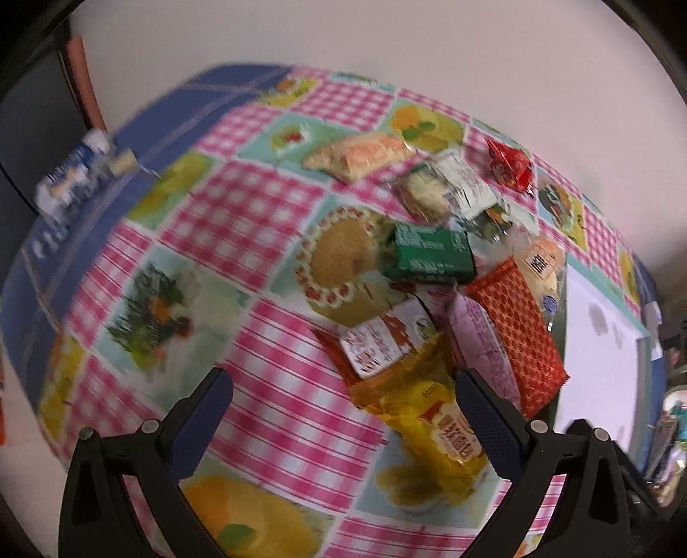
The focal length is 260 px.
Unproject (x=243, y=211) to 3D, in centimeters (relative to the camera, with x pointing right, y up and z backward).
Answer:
(-9.1, 7.6, -22.1)

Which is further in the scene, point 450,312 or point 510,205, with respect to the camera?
point 510,205

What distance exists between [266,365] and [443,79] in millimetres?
481

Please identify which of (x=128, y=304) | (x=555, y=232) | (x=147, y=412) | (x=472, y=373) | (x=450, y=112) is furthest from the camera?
(x=450, y=112)

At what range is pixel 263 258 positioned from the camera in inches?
8.13

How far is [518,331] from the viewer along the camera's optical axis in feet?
0.552

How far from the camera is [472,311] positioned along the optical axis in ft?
0.470

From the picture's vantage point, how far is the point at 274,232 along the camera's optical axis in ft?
0.710

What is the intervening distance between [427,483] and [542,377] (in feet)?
0.399

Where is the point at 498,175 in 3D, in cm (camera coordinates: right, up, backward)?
(20.3, 15.4, -27.4)

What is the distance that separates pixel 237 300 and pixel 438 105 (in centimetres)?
40.6

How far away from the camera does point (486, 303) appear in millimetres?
175

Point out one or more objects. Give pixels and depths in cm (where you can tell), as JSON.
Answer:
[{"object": "crumpled blue-white wrapper", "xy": [71, 178]}, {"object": "yellow bread bag", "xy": [433, 425], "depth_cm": 12.9}, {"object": "green box", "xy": [431, 253], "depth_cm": 19.7}]

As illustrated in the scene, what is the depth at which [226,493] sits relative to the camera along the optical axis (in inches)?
5.30

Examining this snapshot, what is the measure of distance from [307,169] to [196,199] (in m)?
0.118

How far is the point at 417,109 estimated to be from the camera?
31.3 centimetres

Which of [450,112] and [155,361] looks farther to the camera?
[450,112]

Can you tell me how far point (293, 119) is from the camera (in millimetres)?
282
